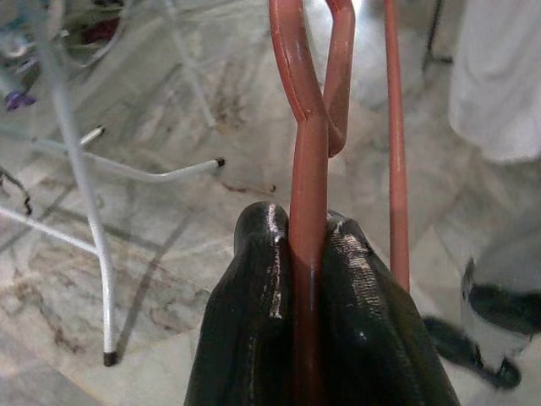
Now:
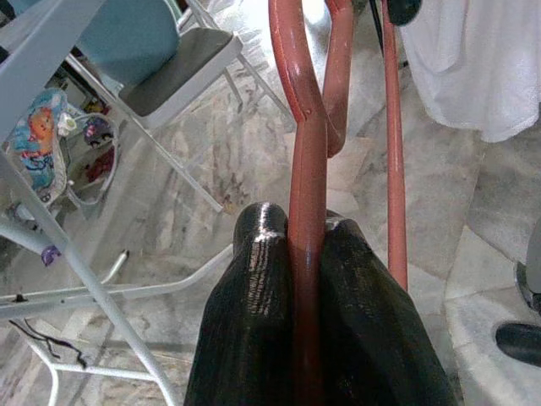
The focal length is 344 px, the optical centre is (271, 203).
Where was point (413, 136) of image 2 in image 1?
[421, 131]
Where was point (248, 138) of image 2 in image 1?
[264, 67]
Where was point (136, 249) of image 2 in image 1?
[113, 129]
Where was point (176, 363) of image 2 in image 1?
[119, 249]
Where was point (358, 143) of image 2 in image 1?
[368, 116]
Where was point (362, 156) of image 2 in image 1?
[366, 130]
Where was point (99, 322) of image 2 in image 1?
[51, 185]
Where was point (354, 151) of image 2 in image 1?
[361, 123]
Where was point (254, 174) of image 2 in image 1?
[257, 105]
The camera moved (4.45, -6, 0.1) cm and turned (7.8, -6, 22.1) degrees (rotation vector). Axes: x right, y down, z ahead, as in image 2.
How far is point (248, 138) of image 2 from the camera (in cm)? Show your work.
Same point in image 1: (264, 67)
Lens distortion: small
With the camera's turn undone = (264, 67) rotated by (-7.8, 6, -22.1) degrees = (259, 123)
Parallax in y = 123 - 138 = -15 px
Pixels from centre = 123 - 203 = -80 px
Depth = (focal length * move down - pixels from centre * move ahead) / parallax = (344 * (-6) - (-80) * 0.1) / (-15) = (-2064 - (-8)) / (-15) = -2056 / (-15) = 137.1 cm
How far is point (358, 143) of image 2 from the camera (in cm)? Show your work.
Same point in image 1: (368, 116)
Lens distortion: small
With the camera's turn undone = (368, 116) rotated by (-7.8, 6, -22.1) degrees = (372, 125)
Parallax in y = 125 - 143 = -18 px
Pixels from centre = 125 - 203 = -78 px
Depth = (focal length * move down - pixels from centre * move ahead) / parallax = (344 * (-6) - (-78) * 0.1) / (-18) = (-2064 - (-7.8)) / (-18) = -2056.2 / (-18) = 114.2 cm
